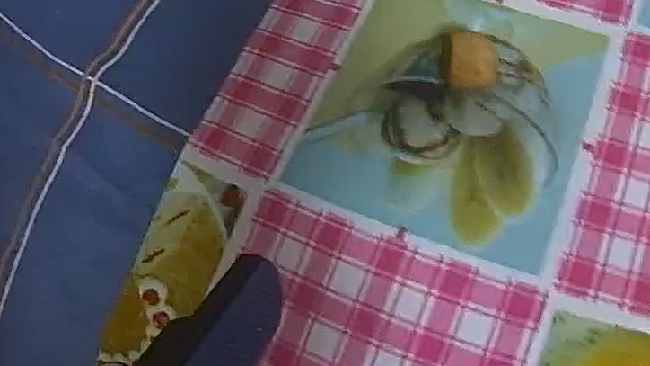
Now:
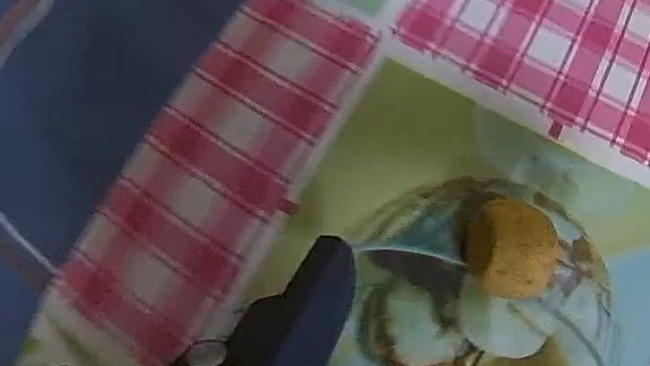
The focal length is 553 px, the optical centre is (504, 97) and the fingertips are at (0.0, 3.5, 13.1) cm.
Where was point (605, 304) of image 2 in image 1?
[544, 98]
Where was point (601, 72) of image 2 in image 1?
out of view
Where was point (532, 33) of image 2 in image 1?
out of view
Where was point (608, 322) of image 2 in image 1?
[546, 108]
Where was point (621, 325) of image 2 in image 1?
[557, 110]
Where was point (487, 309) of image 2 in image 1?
[463, 106]
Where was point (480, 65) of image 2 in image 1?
out of view
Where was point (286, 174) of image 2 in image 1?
[333, 50]
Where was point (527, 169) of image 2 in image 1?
[482, 23]
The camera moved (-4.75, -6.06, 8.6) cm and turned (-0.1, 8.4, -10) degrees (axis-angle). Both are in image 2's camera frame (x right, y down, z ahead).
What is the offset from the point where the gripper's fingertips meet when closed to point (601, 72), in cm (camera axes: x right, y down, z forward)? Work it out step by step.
Same point in image 1: out of view, so can't triangulate
Depth: about 18.2 cm
Right of the camera = (x - centre x) * depth / focal length = (601 - 504) * 18.2 / 553 = 3.2 cm
Down from the camera = (y - centre y) * depth / focal length = (72 - 97) * 18.2 / 553 = -0.8 cm
From the fingertips = (right, down, depth) - fingertips = (3.2, -0.8, 18.2) - (0.0, 3.5, 13.1) = (3.2, -4.3, 5.1) cm
Is that point where the fingertips would close? no
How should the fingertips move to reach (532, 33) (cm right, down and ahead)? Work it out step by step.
Same point in image 1: out of view, so can't triangulate
Depth: about 18.2 cm
Right of the camera = (x - centre x) * depth / focal length = (532 - 504) * 18.2 / 553 = 0.9 cm
Down from the camera = (y - centre y) * depth / focal length = (33 - 97) * 18.2 / 553 = -2.1 cm
From the fingertips = (right, down, depth) - fingertips = (0.9, -2.1, 18.2) - (0.0, 3.5, 13.1) = (0.9, -5.6, 5.1) cm
Is that point where the fingertips would close? no
